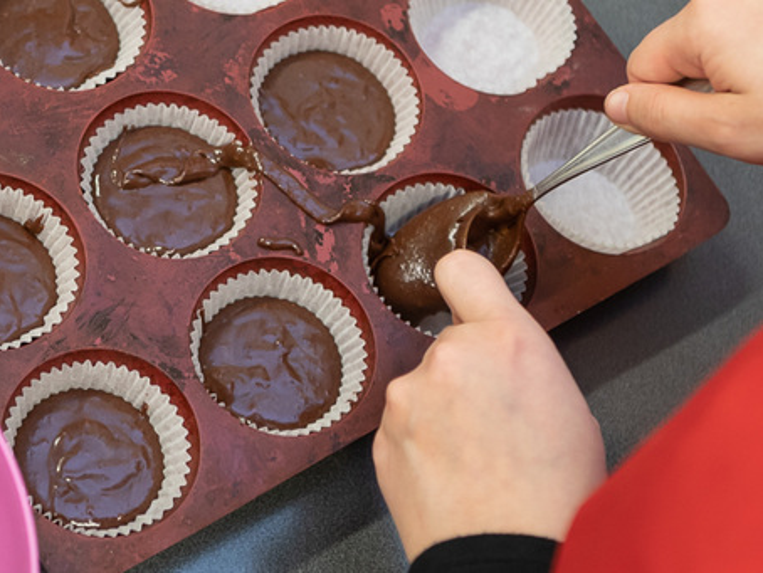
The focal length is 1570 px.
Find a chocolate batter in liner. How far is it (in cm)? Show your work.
Pixel: (99, 446)
Edge pixels: (17, 390), (178, 499)
Size in pixels = sqrt((178 - 17)^2 + (499 - 390)^2) = 194 px
Actual size ≈ 6.8 cm
Depth = focal length * actual size / size in pixels = 1570 * 6.8 / 194 = 55.0 cm
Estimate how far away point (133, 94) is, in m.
0.582
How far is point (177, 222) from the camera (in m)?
0.592
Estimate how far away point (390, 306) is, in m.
0.590
